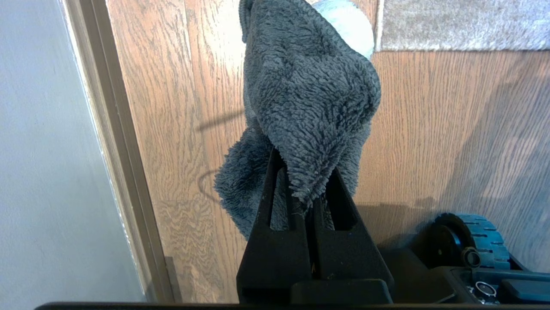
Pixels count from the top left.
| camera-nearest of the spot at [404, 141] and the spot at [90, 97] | the spot at [90, 97] |
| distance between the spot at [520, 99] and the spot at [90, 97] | 667 mm |
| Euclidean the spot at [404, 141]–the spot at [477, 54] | 169 mm |
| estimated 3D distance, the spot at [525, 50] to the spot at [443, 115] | 142 mm |
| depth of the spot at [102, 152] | 429 mm |
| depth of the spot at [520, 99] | 456 mm |
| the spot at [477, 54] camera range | 429 mm |
